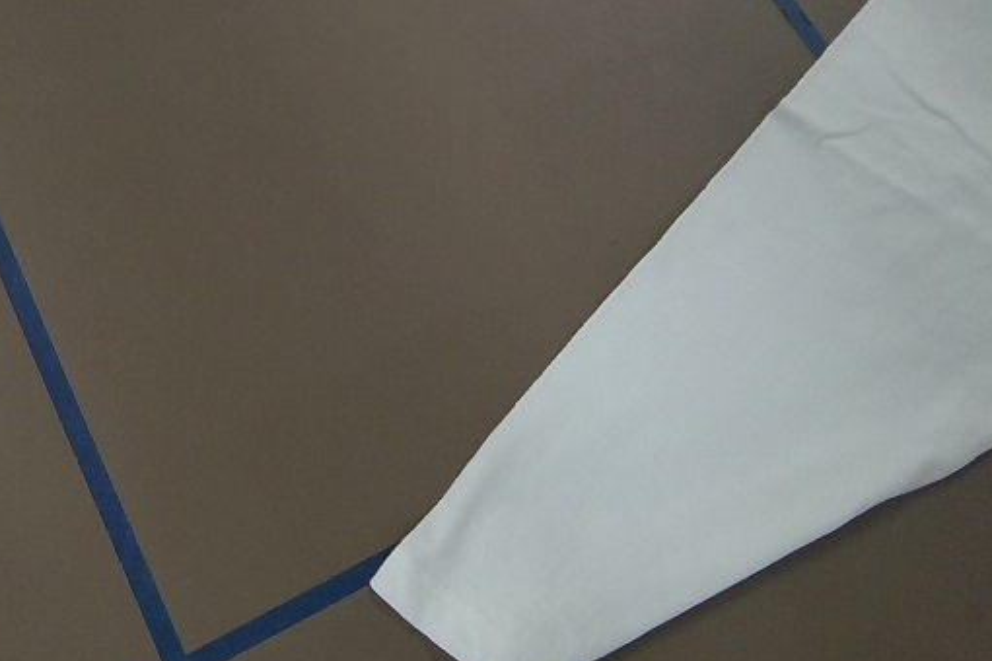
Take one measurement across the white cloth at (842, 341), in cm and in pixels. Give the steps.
Actual size ≈ 16.4 cm
Endpoints: (690, 208), (973, 457)
Size in pixels = √((973 − 690)² + (457 − 208)²) = 377 px
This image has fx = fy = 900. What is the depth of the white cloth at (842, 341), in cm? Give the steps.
Depth = focal length × actual size / size in pixels = 900 × 16.4 / 377 = 39.2 cm
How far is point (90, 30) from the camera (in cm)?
45.7
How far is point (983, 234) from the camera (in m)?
0.42
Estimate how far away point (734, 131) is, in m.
0.44
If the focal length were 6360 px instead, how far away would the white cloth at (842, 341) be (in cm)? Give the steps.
Depth = focal length × actual size / size in pixels = 6360 × 16.4 / 377 = 276.7 cm
